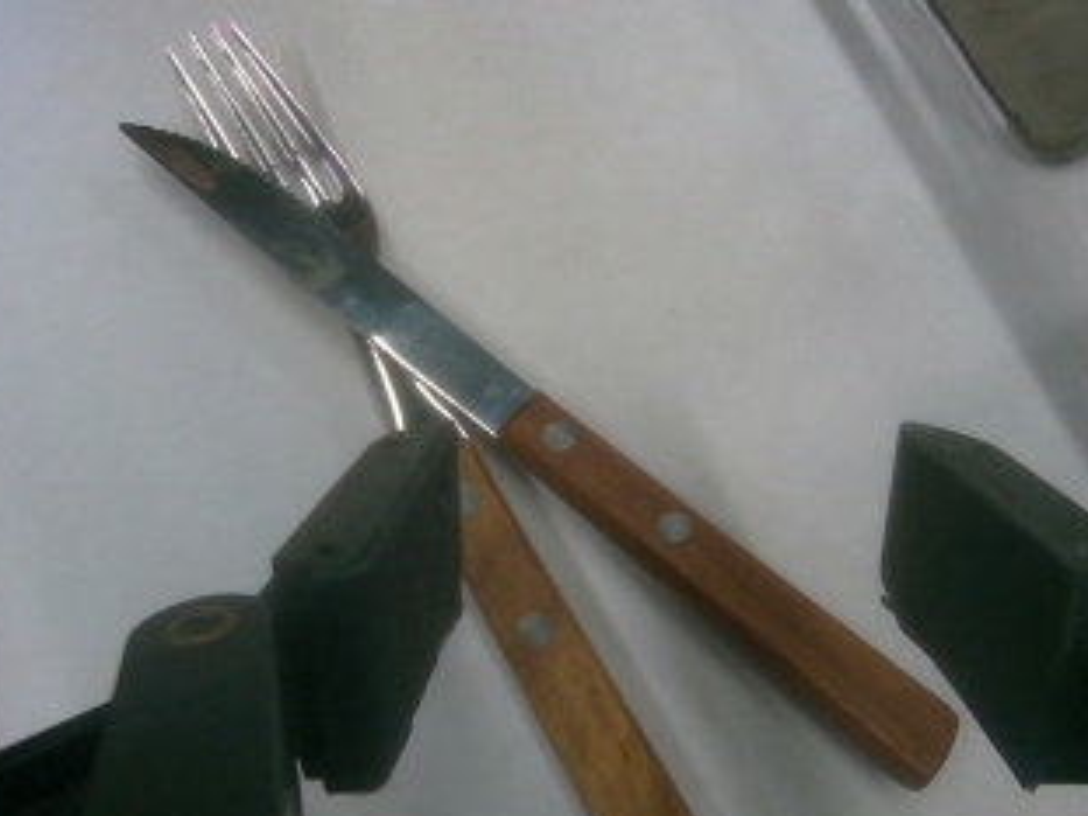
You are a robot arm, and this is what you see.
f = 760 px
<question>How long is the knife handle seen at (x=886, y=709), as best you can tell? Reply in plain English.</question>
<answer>Around 95 mm, longest side.</answer>
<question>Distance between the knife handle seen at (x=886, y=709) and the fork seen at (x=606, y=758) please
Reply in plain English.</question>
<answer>approx 49 mm</answer>
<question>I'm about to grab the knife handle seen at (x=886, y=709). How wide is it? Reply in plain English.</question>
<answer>I'd put it at 13 mm.</answer>
